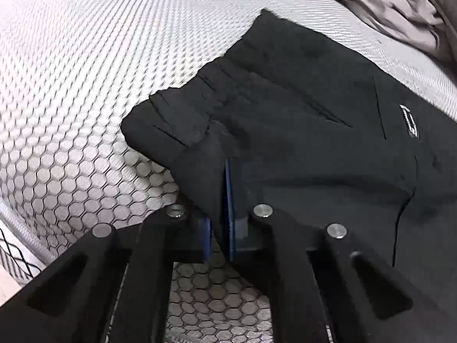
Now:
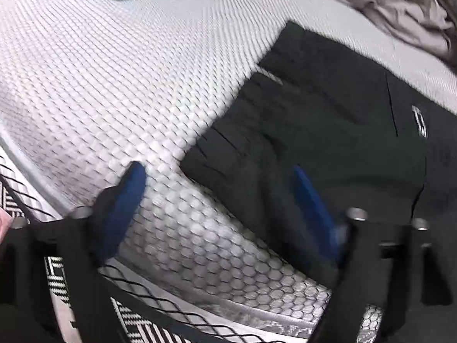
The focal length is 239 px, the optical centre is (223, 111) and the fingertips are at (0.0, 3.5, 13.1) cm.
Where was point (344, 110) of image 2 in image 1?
[320, 105]
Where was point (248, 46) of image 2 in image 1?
[215, 36]
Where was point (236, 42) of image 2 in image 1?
[203, 32]
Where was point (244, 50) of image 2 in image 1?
[211, 40]
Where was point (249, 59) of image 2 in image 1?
[216, 50]
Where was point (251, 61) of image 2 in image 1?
[218, 51]
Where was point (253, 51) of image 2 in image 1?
[221, 41]
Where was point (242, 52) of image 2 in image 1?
[208, 42]
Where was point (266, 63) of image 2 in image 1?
[233, 52]
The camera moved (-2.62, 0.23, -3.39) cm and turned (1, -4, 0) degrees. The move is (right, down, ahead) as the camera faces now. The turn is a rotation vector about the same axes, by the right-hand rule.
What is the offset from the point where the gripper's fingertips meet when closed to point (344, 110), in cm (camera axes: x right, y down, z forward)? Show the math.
Match in image 1: (320, 105)
Lens distortion: too large to triangulate
Estimated depth ≈ 28.6 cm
Right of the camera ≈ 16.0 cm
Down from the camera ≈ -0.2 cm
Offset = (right, down, depth) - fingertips = (16.0, -0.2, 28.6) - (0.0, 3.5, 13.1) = (16.0, -3.7, 15.5) cm
If I closed now, would that point be between the fingertips? no
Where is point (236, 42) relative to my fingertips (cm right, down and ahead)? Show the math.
Match in image 1: (203, 32)
Lens distortion: too large to triangulate
Estimated depth ≈ 35.7 cm
Right of the camera ≈ 2.1 cm
Down from the camera ≈ -10.7 cm
Offset = (right, down, depth) - fingertips = (2.1, -10.7, 35.7) - (0.0, 3.5, 13.1) = (2.1, -14.2, 22.6) cm
If I closed now, would that point be between the fingertips? no
